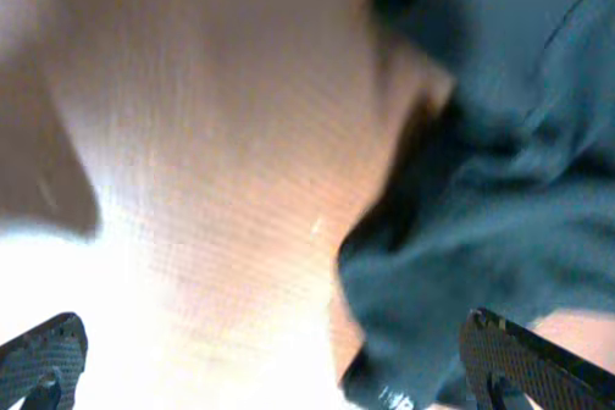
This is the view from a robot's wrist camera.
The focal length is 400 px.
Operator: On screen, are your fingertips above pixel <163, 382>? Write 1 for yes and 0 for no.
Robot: 1
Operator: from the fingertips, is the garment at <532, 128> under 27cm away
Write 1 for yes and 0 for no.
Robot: 1
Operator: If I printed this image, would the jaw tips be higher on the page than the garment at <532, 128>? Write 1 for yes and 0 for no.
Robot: 0
